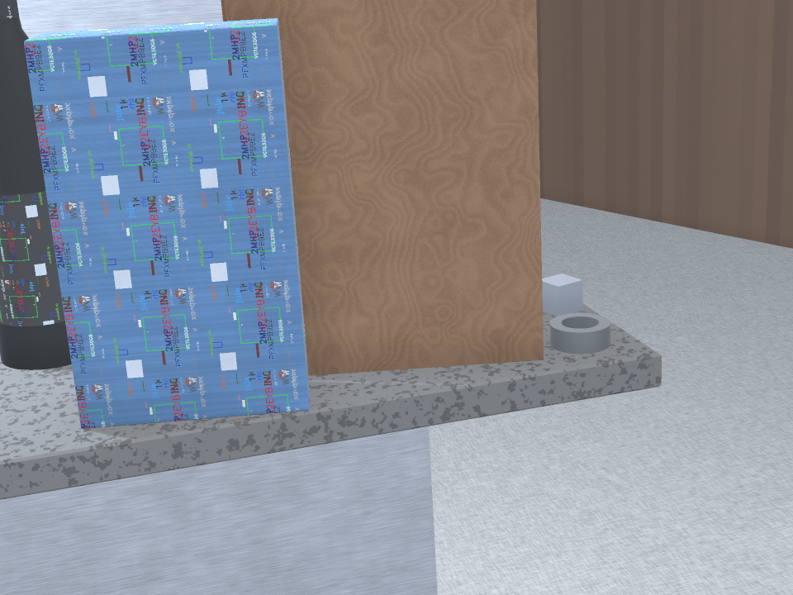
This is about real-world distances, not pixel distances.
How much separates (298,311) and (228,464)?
2.782 feet

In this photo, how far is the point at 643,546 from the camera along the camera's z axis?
2.525m

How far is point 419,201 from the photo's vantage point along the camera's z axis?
942 mm

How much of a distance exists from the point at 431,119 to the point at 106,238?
263mm

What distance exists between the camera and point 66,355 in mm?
1037

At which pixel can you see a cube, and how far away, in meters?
[562, 294], 1.084 meters

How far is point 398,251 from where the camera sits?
37.53 inches

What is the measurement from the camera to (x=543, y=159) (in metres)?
5.583

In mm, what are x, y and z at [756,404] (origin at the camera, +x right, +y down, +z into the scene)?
(969, 288, 3203)

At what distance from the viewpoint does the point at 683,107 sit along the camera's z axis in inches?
191.52

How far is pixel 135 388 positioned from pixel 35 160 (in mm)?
226

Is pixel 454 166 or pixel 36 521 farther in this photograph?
pixel 36 521

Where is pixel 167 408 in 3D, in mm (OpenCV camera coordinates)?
(-174, 84, 902)

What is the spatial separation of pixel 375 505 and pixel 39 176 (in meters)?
0.924

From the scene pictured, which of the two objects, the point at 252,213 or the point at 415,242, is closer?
the point at 252,213

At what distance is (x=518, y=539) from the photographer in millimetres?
2585

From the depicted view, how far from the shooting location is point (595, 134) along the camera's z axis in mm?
5282

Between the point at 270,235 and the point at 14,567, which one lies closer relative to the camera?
the point at 270,235
